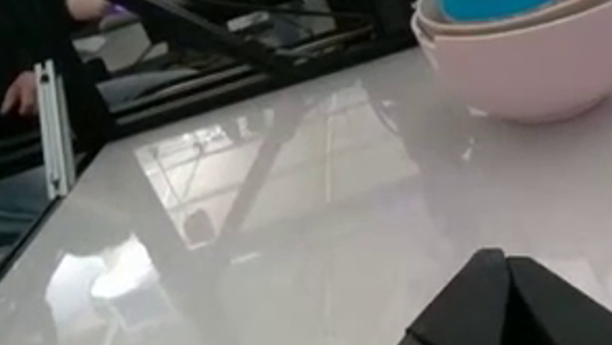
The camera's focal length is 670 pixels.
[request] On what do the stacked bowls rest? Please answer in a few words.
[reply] On the glossy, light-coloured tabletop.
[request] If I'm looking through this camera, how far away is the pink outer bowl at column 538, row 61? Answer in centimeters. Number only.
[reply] 40.6
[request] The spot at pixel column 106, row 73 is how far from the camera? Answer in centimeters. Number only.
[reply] 85.4
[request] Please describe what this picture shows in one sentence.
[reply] The picture shows a glossy, pale table with a stack of bowls, the outermost pink and the innermost blue, at its upper right, a black gripper part at the lower right, and a partly visible person beyond a dark frame at the upper left.
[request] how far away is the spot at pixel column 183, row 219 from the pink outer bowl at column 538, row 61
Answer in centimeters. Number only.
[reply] 29.6
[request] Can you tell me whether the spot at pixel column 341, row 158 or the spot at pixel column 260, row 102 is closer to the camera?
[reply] spot at pixel column 341, row 158
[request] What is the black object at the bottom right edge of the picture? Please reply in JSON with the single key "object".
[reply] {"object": "part of a robot gripper"}
